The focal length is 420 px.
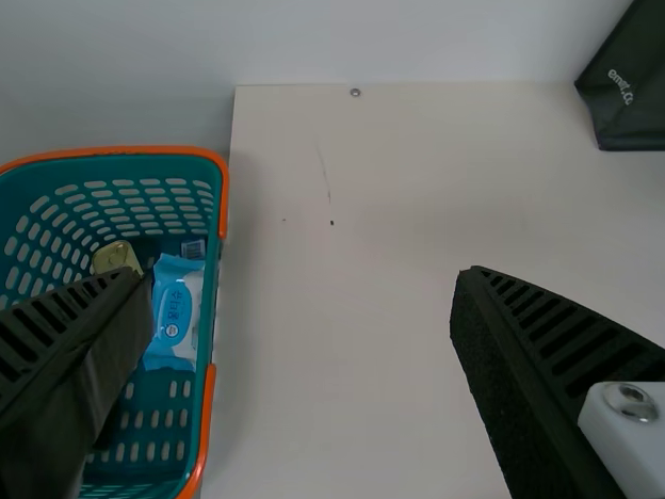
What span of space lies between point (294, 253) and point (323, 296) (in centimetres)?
6.1

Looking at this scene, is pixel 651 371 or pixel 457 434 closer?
pixel 651 371

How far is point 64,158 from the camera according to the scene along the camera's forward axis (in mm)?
471

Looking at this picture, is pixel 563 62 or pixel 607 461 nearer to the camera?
pixel 607 461

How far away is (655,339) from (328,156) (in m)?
0.42

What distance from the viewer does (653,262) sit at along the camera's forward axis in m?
0.47

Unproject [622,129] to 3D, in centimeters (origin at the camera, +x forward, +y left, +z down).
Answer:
(51.8, -36.6, -15.1)

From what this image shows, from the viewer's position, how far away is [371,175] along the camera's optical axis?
51.6 cm

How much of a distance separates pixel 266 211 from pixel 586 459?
1.485ft

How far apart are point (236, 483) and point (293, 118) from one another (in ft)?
1.40

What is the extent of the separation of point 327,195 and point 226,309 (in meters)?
0.18

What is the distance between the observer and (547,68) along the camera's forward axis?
0.57 m

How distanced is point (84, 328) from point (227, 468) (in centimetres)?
34.8

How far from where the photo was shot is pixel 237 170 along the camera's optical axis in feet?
1.70

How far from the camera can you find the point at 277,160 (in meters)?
0.52

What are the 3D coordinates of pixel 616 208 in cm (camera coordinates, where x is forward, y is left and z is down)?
(50.1, -34.5, -5.0)

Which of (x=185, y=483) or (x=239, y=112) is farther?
(x=239, y=112)

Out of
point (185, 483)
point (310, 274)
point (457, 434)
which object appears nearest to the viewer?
point (185, 483)

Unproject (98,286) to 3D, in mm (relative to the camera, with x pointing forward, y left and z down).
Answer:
(102, 58, 9)

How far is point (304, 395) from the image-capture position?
408 millimetres

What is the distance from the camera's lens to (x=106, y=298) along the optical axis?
0.10m

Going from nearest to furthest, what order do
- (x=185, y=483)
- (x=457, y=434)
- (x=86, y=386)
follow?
(x=86, y=386)
(x=185, y=483)
(x=457, y=434)

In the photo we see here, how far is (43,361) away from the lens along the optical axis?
0.254 feet
